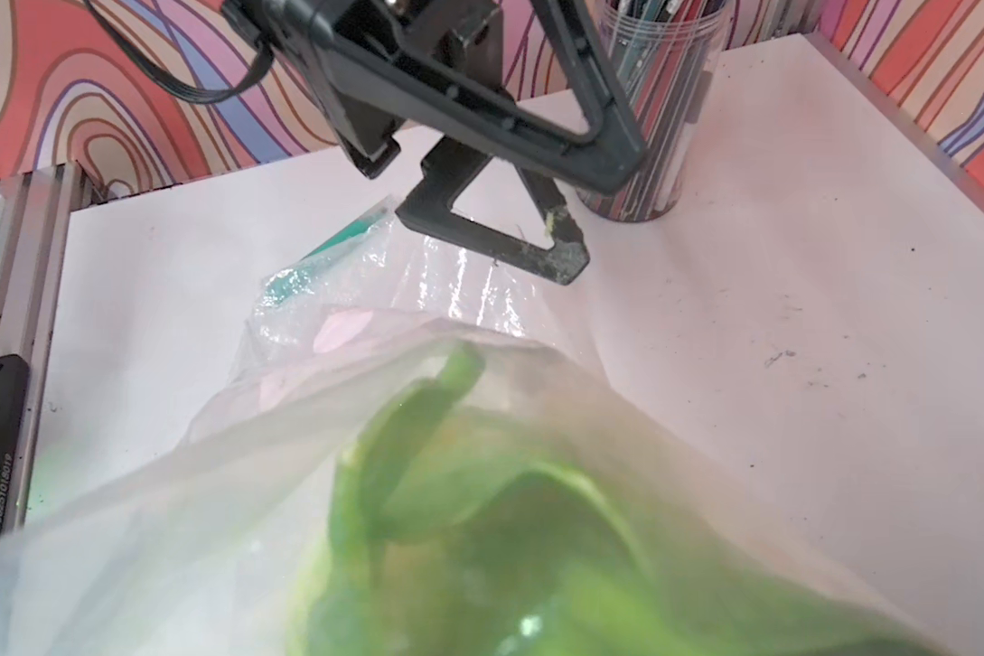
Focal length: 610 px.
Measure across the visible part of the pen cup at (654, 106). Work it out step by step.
Real size ≈ 14.1 cm
Opposite edges: (640, 221), (665, 22)
Size in the image = sqrt((665 - 640)^2 + (221 - 22)^2) = 201 px
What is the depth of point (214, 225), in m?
0.501
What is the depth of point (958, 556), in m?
0.332
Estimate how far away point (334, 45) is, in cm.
14.5
